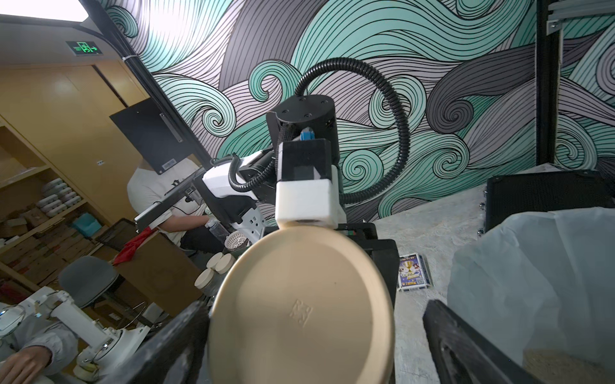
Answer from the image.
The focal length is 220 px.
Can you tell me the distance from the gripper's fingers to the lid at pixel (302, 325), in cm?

0.8cm.

